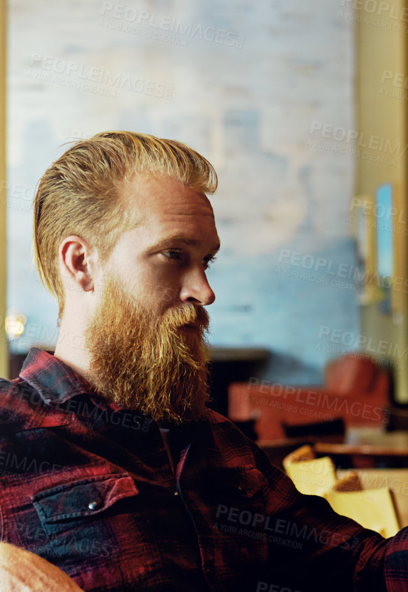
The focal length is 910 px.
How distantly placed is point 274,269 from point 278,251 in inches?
7.4

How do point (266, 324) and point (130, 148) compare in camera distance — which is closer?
point (130, 148)

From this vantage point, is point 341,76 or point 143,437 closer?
point 143,437

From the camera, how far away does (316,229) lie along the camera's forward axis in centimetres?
888

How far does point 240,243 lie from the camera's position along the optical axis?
349 inches

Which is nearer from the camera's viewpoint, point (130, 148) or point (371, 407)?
point (130, 148)

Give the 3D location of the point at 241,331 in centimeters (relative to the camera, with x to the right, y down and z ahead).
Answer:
(36, 34, 880)

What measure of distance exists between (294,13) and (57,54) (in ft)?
7.78

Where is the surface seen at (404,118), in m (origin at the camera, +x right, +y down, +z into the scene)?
(1.46, -1.29, 6.66)

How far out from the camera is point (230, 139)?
8.90 meters

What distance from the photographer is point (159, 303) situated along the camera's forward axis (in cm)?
139

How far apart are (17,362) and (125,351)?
5698 mm

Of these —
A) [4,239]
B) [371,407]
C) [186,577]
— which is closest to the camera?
[186,577]

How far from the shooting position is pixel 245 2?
9038mm

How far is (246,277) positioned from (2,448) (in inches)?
301

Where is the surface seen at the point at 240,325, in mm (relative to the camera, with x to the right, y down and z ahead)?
(351, 282, 8791)

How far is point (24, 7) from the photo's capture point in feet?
29.5

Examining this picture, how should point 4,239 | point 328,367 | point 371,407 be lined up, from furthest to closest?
1. point 328,367
2. point 371,407
3. point 4,239

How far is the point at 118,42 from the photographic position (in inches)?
356

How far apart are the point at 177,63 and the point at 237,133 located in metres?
0.91

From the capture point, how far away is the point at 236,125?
8.92 meters

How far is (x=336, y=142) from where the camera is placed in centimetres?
896

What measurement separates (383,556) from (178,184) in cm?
65
